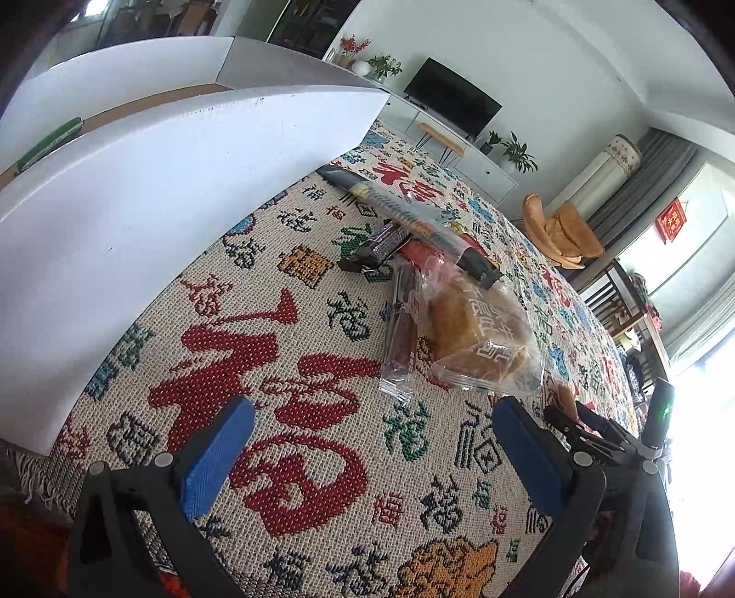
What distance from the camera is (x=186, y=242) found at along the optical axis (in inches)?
4.98

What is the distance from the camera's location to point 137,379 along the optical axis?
98 millimetres

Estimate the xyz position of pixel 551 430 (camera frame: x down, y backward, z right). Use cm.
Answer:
(12.0, -23.7, 18.9)

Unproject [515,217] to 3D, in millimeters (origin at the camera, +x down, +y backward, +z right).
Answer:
(-1027, -2535, 1492)

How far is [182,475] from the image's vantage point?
55mm

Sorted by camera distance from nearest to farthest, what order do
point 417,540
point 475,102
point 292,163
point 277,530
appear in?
point 277,530
point 417,540
point 292,163
point 475,102

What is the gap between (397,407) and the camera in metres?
0.168

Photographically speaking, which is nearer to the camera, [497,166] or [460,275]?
[460,275]

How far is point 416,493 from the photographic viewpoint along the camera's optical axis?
0.140 meters

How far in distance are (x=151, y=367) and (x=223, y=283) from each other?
67 millimetres

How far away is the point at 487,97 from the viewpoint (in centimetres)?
193.3

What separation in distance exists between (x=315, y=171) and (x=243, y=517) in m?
0.306

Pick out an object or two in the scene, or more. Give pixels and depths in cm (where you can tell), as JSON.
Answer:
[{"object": "long dark packet", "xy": [414, 221], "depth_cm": 23.5}, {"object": "clear-wrapped meat stick", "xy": [401, 341]}, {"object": "dark candy bar", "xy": [379, 246], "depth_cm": 21.3}, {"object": "white box", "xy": [161, 193], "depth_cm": 8.1}]

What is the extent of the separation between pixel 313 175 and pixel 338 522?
0.971 ft

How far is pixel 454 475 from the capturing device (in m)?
0.158

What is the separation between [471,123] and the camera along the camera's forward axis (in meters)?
2.170

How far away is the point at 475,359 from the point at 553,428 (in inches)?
6.89
